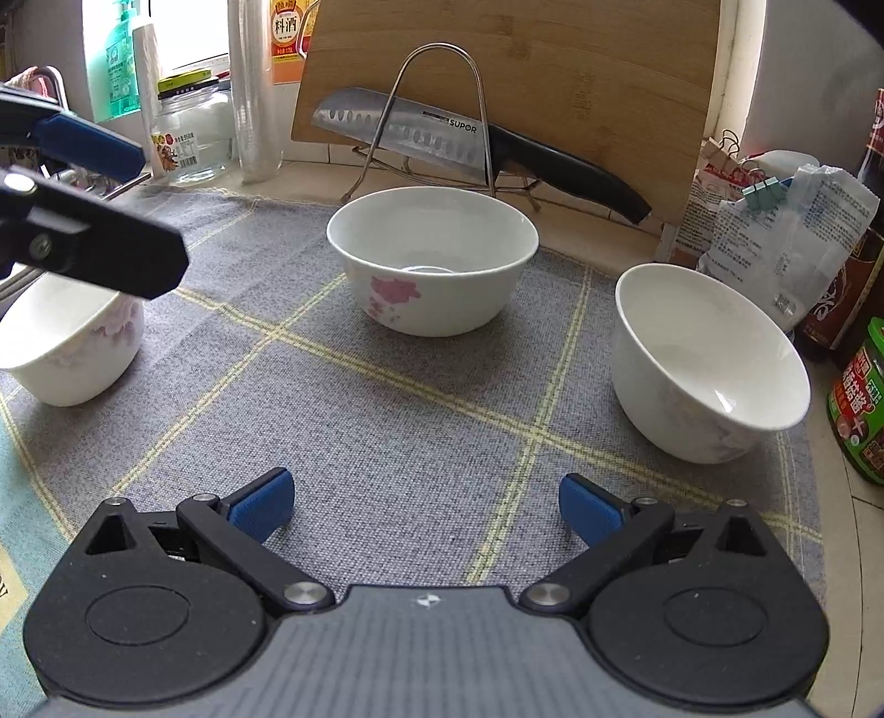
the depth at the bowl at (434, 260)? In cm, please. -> 25.0 centimetres
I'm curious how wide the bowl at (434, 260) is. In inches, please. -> 3.2 inches
